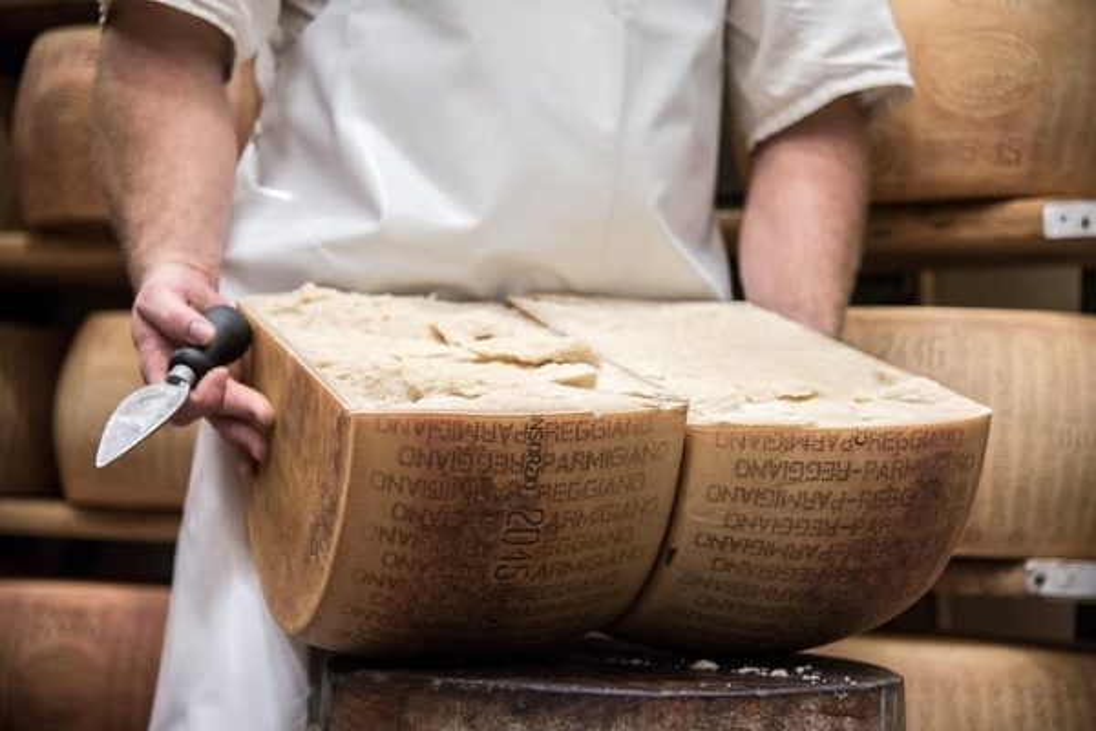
the cheese knife located at (174, 388) depth value:
163 centimeters
the cheese knife located at (174, 388) width, estimated:
3 centimeters
width of the pale yellow cheese located at (786, 472) in scene:
28 centimeters
